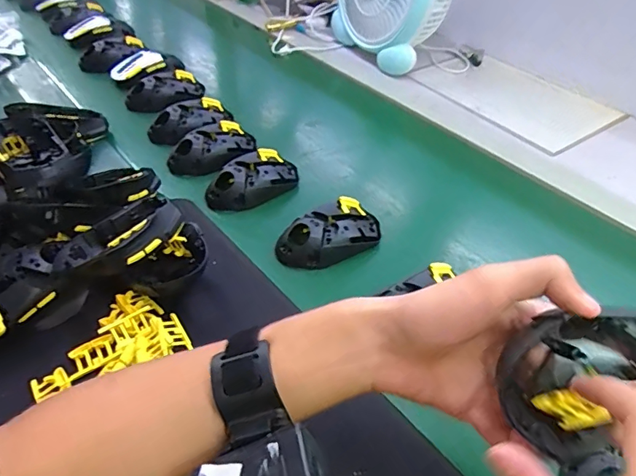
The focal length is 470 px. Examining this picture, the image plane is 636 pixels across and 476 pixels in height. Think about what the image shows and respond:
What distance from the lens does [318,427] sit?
33.6cm

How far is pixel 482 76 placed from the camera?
0.861m

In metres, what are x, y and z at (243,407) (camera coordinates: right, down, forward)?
(-0.043, 0.097, 0.266)

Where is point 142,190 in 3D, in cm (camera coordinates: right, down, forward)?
(-19.7, -5.3, 52.8)

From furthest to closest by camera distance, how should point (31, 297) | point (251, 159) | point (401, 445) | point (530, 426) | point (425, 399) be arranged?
point (251, 159) → point (31, 297) → point (401, 445) → point (425, 399) → point (530, 426)

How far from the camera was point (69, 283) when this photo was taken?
0.402 meters

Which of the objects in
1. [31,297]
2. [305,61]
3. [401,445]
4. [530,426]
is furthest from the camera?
[305,61]

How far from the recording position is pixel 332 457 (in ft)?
1.085

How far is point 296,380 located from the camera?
0.270 meters

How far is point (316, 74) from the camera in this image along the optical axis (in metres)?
0.964

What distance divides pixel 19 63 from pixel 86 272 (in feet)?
1.949

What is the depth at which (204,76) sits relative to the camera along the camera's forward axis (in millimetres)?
807

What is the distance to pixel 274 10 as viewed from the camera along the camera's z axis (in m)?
1.070

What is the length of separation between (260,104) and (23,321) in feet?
3.469

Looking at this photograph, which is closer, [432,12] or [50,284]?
[50,284]

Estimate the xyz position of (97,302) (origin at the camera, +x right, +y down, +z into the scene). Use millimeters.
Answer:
(-202, 60, 432)

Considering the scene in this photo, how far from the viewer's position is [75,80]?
0.774 metres

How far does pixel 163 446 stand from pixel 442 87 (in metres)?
0.770

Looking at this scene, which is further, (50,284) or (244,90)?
(244,90)

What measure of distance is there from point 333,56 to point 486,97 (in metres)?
0.304

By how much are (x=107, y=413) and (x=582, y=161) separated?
678 mm

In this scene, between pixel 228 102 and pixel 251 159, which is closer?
pixel 251 159

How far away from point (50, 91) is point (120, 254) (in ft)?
1.709
